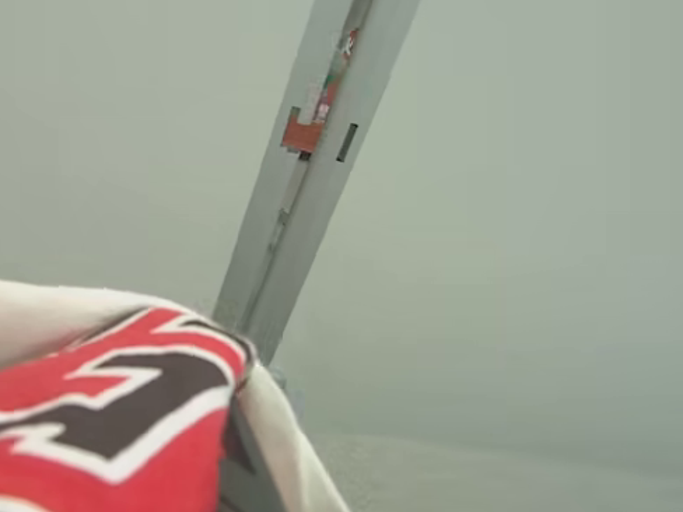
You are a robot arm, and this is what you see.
From the camera, how far is pixel [424, 274] in cm? -> 69.6 cm, roughly.
In this picture, how far from the camera is pixel [598, 51] in cm? -> The camera is 65.2 cm from pixel [598, 51].
Tell me the distance from the viewpoint to pixel [484, 39]. Measure in cm. -> Around 61.7 cm.
how much behind pixel [563, 498] is pixel [498, 217]
Measure in cm. -> My estimate is 24.2 cm.
Distance of pixel [338, 349] from the lens in cm? -> Estimated at 70.3 cm.
